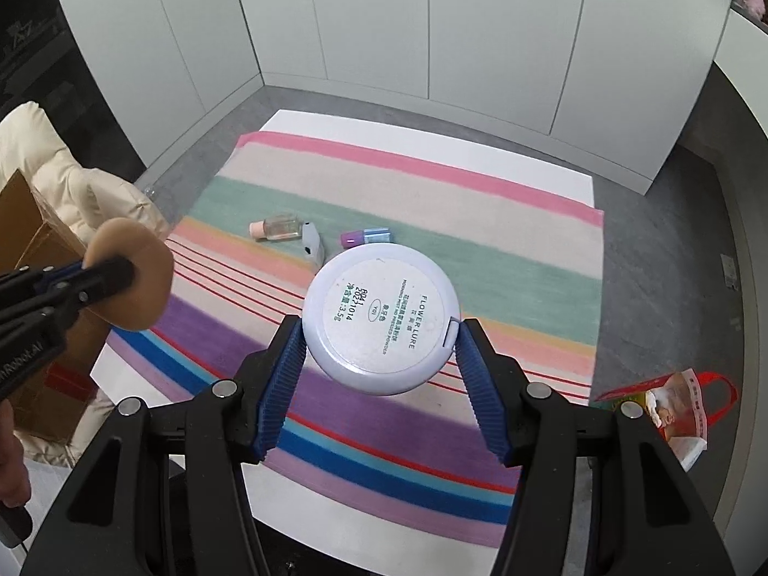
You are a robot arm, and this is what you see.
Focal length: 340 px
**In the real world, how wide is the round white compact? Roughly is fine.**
roughly 0.05 m

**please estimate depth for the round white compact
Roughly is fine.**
roughly 0.11 m

